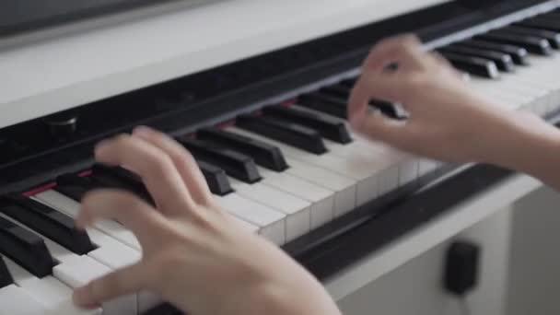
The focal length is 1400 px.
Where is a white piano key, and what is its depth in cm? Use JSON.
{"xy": [332, 166], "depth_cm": 105.9}
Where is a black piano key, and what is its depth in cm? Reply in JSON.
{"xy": [246, 147], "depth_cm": 108.2}
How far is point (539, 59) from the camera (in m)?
1.318
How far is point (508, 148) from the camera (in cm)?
99.6
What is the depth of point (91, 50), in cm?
105.1
